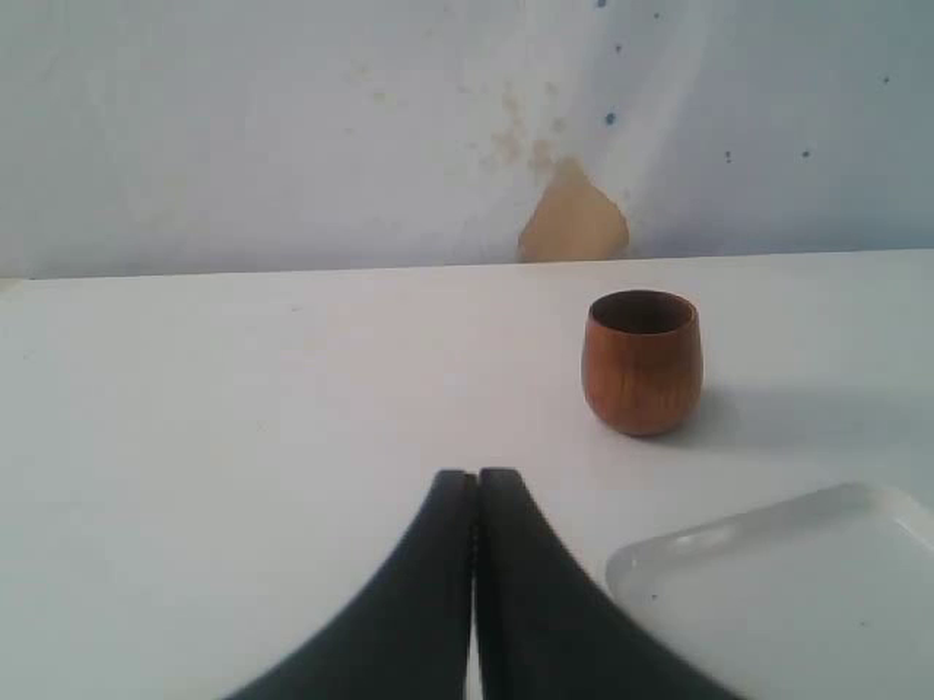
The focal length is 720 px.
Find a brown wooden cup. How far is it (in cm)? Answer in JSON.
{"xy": [644, 360], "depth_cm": 41.7}
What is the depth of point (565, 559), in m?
0.087
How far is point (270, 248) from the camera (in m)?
0.793
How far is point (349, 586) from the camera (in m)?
0.361
